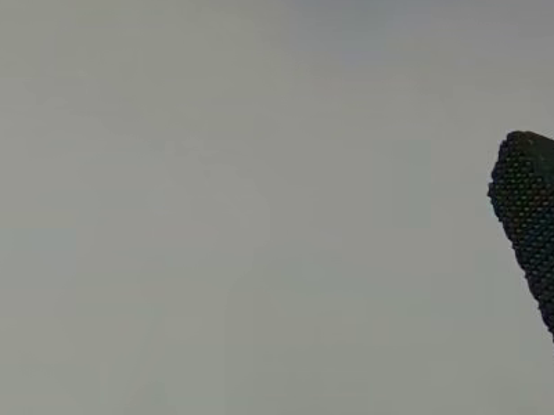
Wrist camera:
Of the point at (x=49, y=336) and the point at (x=263, y=122), which sits deeper in the scene?
The point at (x=263, y=122), I'd say.
Estimate depth: the point at (x=520, y=6).
51.1 cm.
Please report the distance between the lens and the point at (x=543, y=168).
Approximately 12.1 cm.
